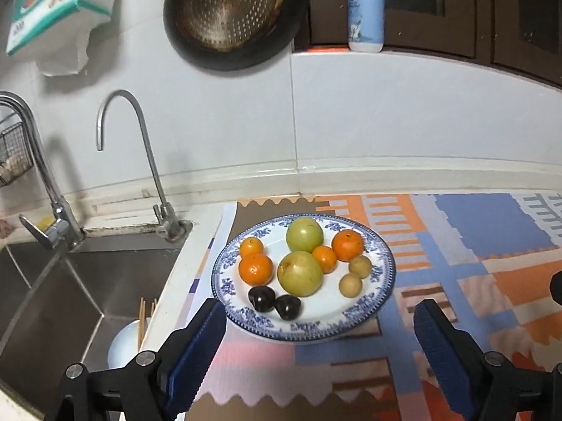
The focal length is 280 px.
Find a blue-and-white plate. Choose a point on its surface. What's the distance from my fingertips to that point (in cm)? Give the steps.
Where the fingertips would meet: at (319, 300), depth ≈ 13.1 cm
Blue-and-white plate: at (329, 313), depth ≈ 27.9 cm
Forward = object depth - fingertip depth = 27.9 - 13.1 = 14.8 cm
Right of the fingertips ≈ 1.0 cm
Down from the fingertips ≈ 5.4 cm
Straight-line distance = √(forward² + right² + down²) = √(14.8² + 1.0² + 5.4²) = 15.8 cm
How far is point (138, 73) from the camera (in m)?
0.352
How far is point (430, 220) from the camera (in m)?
0.421
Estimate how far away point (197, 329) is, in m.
0.085
